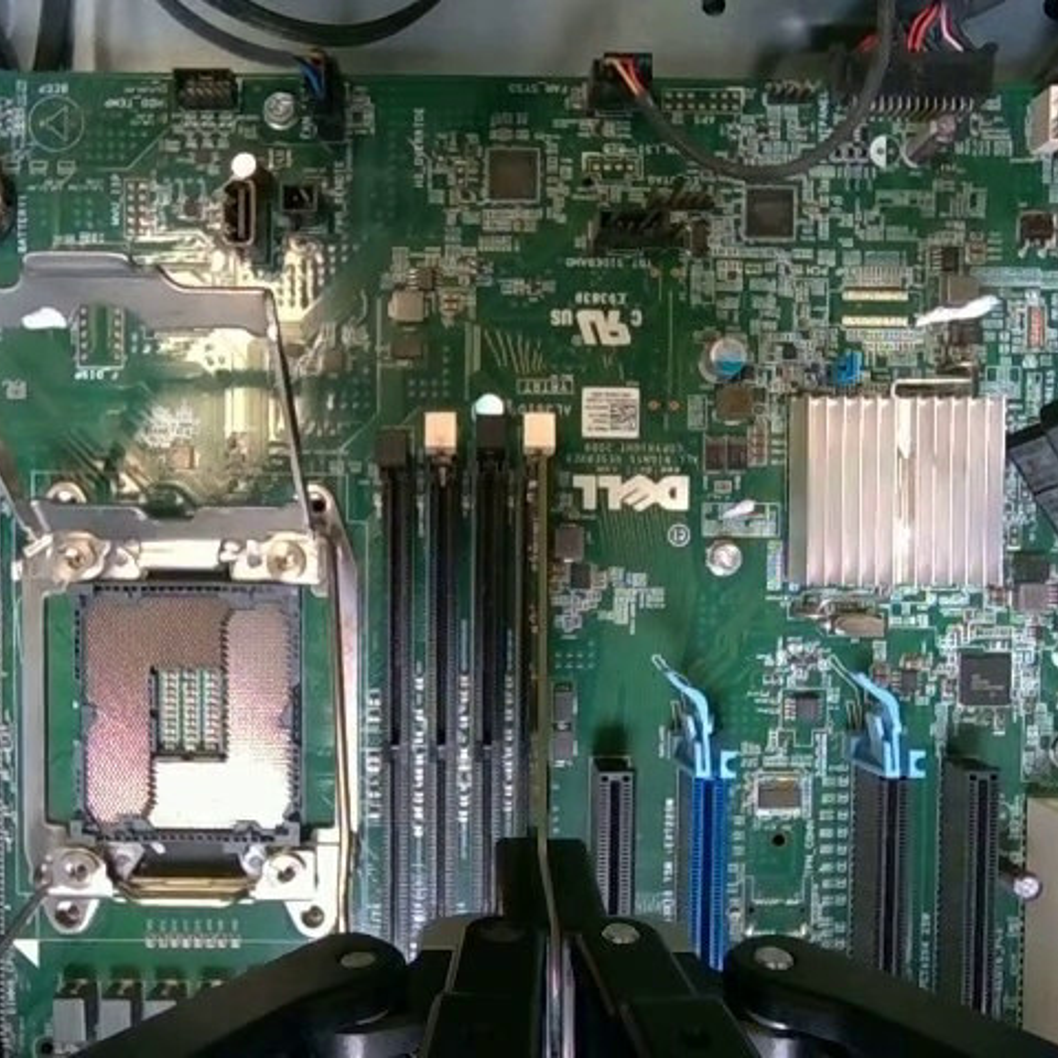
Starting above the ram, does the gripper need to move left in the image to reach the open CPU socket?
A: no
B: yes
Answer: B: yes
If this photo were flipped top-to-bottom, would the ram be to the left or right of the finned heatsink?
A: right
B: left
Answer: B: left
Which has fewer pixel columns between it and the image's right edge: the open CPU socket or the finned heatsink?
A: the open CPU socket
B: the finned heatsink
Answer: B: the finned heatsink
